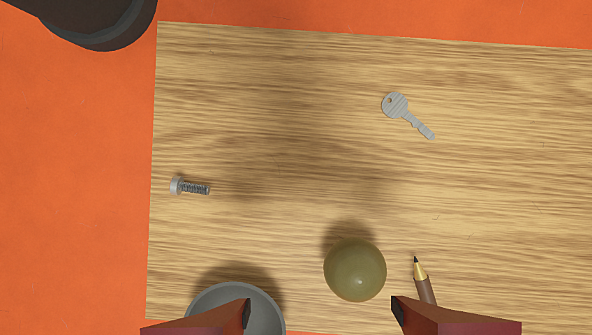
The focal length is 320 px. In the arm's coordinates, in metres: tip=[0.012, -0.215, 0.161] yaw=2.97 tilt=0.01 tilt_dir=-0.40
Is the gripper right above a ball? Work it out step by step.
Ball: at (354, 269)
Where the gripper would land: (314, 249)
Error right in the image ≈ 0.026 m
Error up in the image ≈ 0.000 m
Image right, in the arm's axes = (cos(yaw), sin(yaw)) = (cos(2.97), sin(2.97)) = (-0.985, 0.171)
Image up, in the arm's axes = (-sin(yaw), cos(yaw)) = (-0.171, -0.985)
Move = error right * image right + error up * image up = 0.026 * (-0.985, 0.171) + 0.000 * (-0.171, -0.985) = (-0.026, 0.004) m
Target = tip + move = (0.012, -0.215) + (-0.026, 0.004) = (-0.014, -0.211) m
Length of the move = sqrt((-0.026)^2 + 0.004^2) = 0.026 m
Lined up (within 0.02 m)? 0.026 >= 0.02, so no
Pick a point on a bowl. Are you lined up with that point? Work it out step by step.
Bowl: at (261, 306)
Where the gripper would land: (314, 249)
Error right in the image ≈ -0.044 m
Error up in the image ≈ -0.046 m
Image right, in the arm's axes = (cos(yaw), sin(yaw)) = (cos(2.97), sin(2.97)) = (-0.985, 0.171)
Image up, in the arm's axes = (-sin(yaw), cos(yaw)) = (-0.171, -0.985)
Move = error right * image right + error up * image up = -0.044 * (-0.985, 0.171) + (-0.046) * (-0.171, -0.985) = (0.051, 0.038) m
Target = tip + move = (0.012, -0.215) + (0.051, 0.038) = (0.063, -0.177) m
Length of the move = sqrt(0.051^2 + 0.038^2) = 0.064 m
Lined up (within 0.02 m)? 0.064 >= 0.02, so no
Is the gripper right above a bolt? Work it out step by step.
Bolt: at (186, 187)
Where the gripper would land: (314, 249)
Error right in the image ≈ -0.099 m
Error up in the image ≈ 0.054 m
Image right, in the arm's axes = (cos(yaw), sin(yaw)) = (cos(2.97), sin(2.97)) = (-0.985, 0.171)
Image up, in the arm's axes = (-sin(yaw), cos(yaw)) = (-0.171, -0.985)
Move = error right * image right + error up * image up = -0.099 * (-0.985, 0.171) + 0.054 * (-0.171, -0.985) = (0.088, -0.070) m
Target = tip + move = (0.012, -0.215) + (0.088, -0.070) = (0.100, -0.285) m
Length of the move = sqrt(0.088^2 + (-0.070)^2) = 0.112 m
Lined up (within 0.02 m)? 0.112 >= 0.02, so no
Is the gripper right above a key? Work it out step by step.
Key: at (401, 111)
Where the gripper would land: (314, 249)
Error right in the image ≈ 0.069 m
Error up in the image ≈ 0.109 m
Image right, in the arm's axes = (cos(yaw), sin(yaw)) = (cos(2.97), sin(2.97)) = (-0.985, 0.171)
Image up, in the arm's axes = (-sin(yaw), cos(yaw)) = (-0.171, -0.985)
Move = error right * image right + error up * image up = 0.069 * (-0.985, 0.171) + 0.109 * (-0.171, -0.985) = (-0.087, -0.096) m
Target = tip + move = (0.012, -0.215) + (-0.087, -0.096) = (-0.075, -0.311) m
Length of the move = sqrt((-0.087)^2 + (-0.096)^2) = 0.130 m
Lined up (within 0.02 m)? 0.130 >= 0.02, so no
